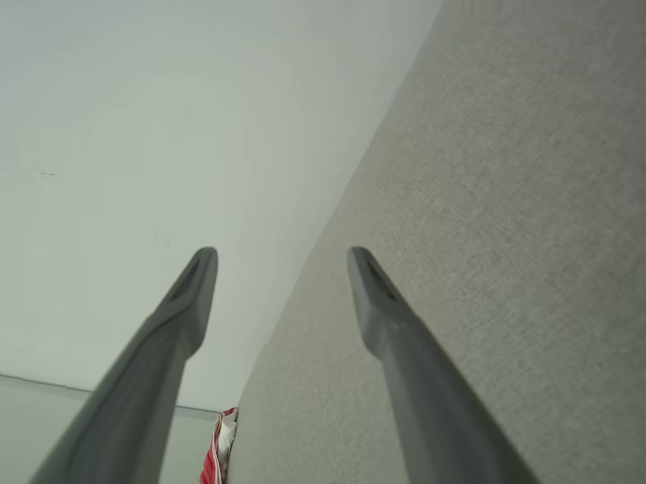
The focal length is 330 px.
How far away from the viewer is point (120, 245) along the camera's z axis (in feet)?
2.193

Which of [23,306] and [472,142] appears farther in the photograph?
[23,306]

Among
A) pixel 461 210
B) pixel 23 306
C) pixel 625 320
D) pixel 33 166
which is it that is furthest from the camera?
pixel 23 306

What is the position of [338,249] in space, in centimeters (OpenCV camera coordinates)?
(1.5, 0.8, 36.5)

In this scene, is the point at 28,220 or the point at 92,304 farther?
the point at 92,304

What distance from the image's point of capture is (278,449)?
14.58 inches

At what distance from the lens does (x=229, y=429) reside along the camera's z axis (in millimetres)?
646

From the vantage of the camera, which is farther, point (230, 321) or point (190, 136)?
point (230, 321)

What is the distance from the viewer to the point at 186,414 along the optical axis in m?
1.064

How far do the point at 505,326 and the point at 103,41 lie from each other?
63.0 cm

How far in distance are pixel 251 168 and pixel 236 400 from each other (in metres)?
0.809

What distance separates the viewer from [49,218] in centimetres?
60.5

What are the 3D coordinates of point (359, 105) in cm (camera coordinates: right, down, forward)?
(6.2, -23.9, 58.4)

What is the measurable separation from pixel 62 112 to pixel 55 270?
0.379 m

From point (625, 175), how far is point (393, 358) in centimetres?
12.6

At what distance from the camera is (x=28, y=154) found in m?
0.529

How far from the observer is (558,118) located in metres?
0.164

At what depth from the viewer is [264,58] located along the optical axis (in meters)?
0.519

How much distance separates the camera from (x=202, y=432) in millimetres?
1076

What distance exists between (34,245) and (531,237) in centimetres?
86.2

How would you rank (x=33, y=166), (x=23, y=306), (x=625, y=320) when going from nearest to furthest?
(x=625, y=320)
(x=33, y=166)
(x=23, y=306)

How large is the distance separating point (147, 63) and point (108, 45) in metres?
0.063

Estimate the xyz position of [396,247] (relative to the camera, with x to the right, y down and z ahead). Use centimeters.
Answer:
(5.5, 0.4, 26.2)
